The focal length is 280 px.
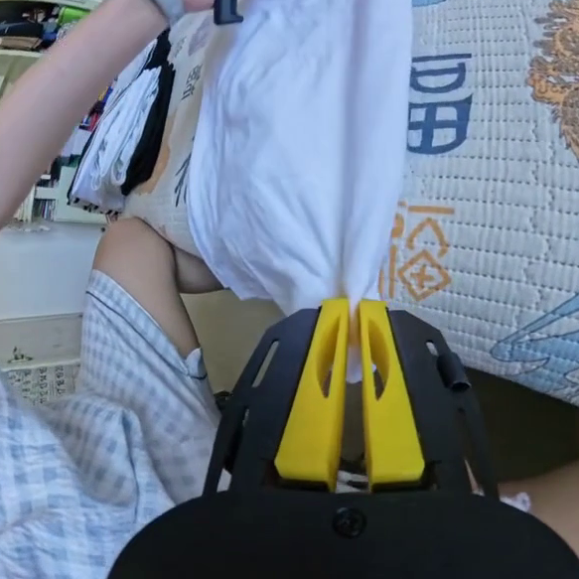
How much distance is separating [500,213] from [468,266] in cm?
4.2

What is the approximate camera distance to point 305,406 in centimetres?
7.3

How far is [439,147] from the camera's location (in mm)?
167

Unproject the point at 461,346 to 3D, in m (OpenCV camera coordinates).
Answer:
(0.123, 0.041, 0.172)

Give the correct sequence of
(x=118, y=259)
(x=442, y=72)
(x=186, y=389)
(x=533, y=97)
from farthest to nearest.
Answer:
(x=118, y=259)
(x=186, y=389)
(x=442, y=72)
(x=533, y=97)

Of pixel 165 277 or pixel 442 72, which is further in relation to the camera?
pixel 165 277

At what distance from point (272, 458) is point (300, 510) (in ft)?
0.06

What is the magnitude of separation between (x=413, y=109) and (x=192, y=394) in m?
0.45

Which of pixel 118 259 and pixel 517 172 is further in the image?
pixel 118 259

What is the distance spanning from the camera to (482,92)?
0.468 ft

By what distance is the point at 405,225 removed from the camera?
18.9 centimetres

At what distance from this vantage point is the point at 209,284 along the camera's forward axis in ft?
2.28

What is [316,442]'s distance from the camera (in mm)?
63

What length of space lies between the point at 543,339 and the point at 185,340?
52.5 cm

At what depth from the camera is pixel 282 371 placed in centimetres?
8.5

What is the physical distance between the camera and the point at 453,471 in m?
0.05

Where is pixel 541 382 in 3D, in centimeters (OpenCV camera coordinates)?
(18.1, 6.7, 13.9)

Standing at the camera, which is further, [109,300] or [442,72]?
[109,300]

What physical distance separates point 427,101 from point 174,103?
2.014 feet

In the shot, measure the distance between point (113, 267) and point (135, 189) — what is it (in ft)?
0.80

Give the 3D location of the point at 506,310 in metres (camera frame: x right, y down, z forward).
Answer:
(0.137, 0.012, 0.142)

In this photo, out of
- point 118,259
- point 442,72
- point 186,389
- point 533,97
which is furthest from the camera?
point 118,259

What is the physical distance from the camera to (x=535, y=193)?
0.400 ft
